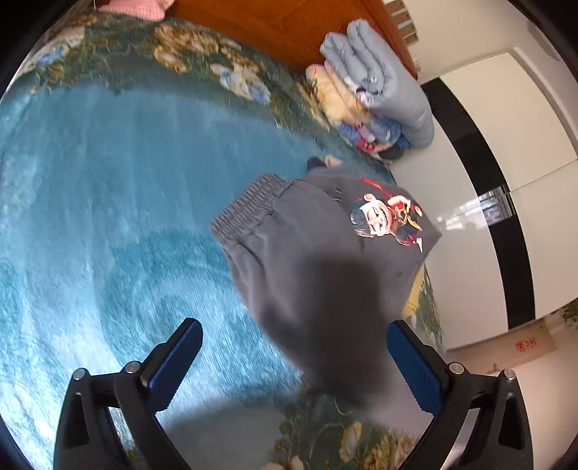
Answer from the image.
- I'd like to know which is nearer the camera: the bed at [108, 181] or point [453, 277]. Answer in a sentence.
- Of point [453, 277] and the bed at [108, 181], the one nearer the lens is the bed at [108, 181].
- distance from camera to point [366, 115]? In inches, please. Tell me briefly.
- Measured from the camera, point [366, 115] is 27.6 inches away.
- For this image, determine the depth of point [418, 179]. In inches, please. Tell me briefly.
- The camera is separated from point [418, 179] by 54.2 inches.
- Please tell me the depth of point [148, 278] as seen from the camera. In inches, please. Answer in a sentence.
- From where the picture was taken, point [148, 278] is about 7.4 inches away.
